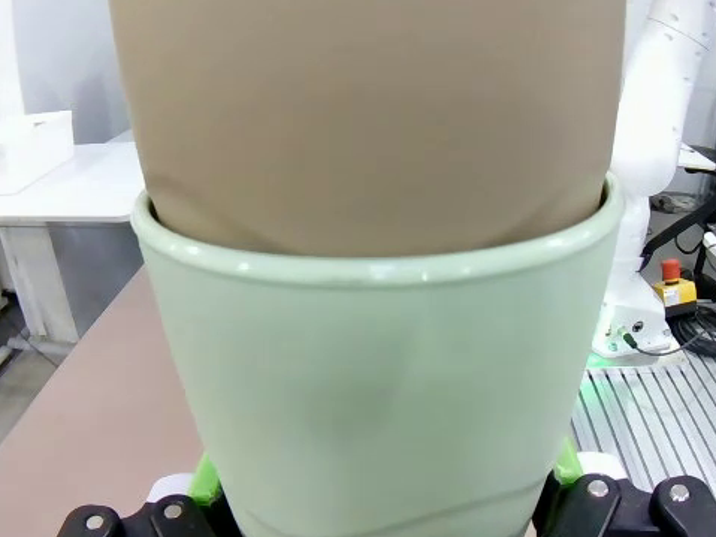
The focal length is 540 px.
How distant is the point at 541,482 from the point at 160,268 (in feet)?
0.26

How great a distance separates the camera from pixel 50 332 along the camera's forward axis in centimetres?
207.4

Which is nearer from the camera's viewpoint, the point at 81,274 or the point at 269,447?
the point at 269,447

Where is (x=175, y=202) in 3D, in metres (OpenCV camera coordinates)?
(-0.024, -0.009, 0.070)

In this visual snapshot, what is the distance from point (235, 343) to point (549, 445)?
5.7 centimetres

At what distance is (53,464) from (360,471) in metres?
0.52

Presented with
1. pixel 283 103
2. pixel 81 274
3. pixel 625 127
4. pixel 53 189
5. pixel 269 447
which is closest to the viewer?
pixel 283 103

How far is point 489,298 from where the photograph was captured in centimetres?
6.4

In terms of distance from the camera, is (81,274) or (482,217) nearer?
(482,217)

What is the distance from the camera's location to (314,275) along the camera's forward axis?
0.202 feet

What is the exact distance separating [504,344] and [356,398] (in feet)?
0.07

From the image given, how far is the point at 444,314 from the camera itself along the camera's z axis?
2.50 inches

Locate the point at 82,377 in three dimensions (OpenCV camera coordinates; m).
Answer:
(-0.330, 0.134, 0.589)

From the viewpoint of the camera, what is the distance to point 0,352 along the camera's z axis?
6.373 ft

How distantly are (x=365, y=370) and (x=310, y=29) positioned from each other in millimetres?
41

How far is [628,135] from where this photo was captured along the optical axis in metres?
0.67

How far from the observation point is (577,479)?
101 millimetres

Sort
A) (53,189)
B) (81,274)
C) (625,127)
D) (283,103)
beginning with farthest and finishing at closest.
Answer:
(81,274) → (53,189) → (625,127) → (283,103)

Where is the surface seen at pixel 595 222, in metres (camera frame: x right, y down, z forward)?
(0.032, -0.006, 0.067)

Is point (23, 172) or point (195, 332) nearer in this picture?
point (195, 332)

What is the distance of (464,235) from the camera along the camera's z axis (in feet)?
0.21

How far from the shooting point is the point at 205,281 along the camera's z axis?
66mm
